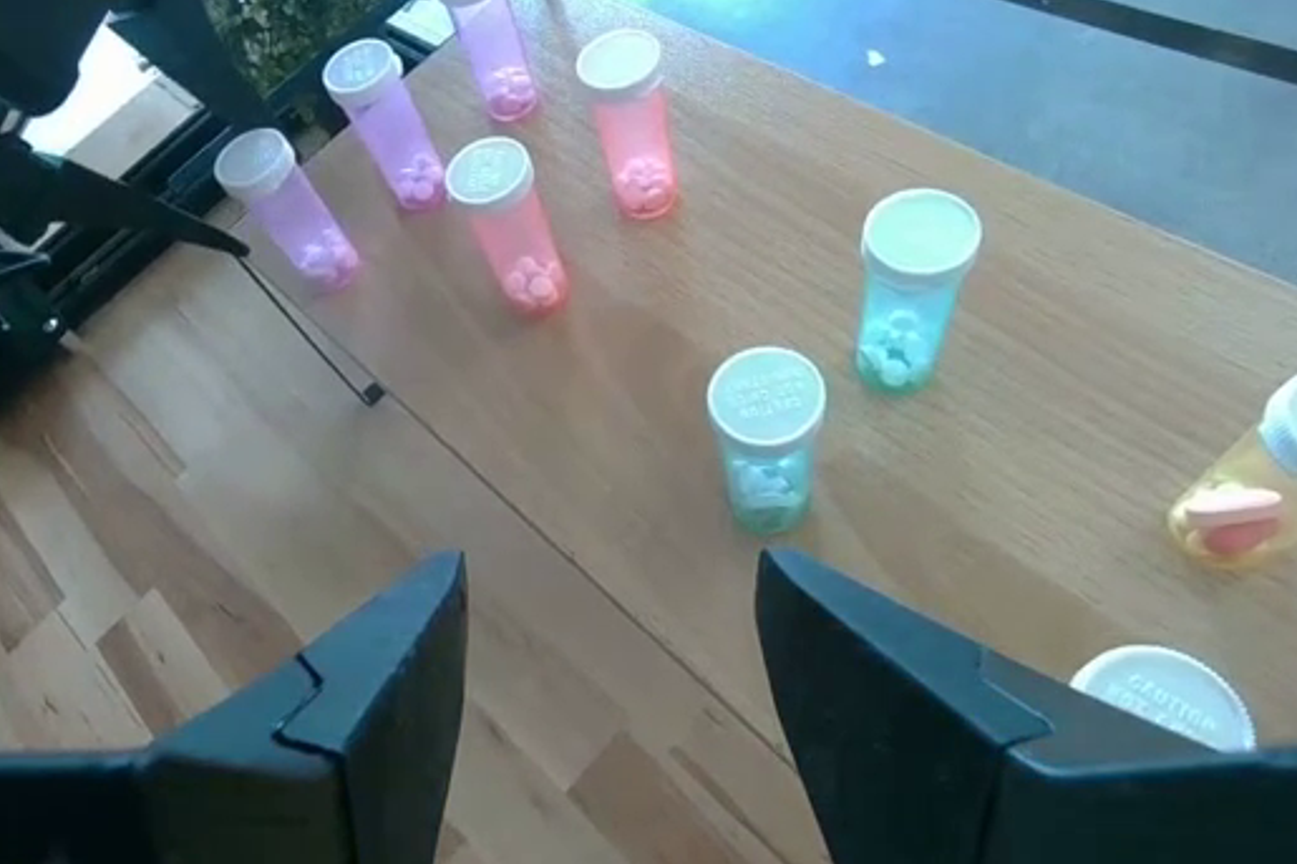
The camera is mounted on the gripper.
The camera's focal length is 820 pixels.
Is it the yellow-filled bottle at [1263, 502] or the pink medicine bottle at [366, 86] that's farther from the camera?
pink medicine bottle
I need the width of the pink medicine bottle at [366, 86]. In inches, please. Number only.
0.9
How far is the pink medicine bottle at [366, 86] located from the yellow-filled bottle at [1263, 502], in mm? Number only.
285
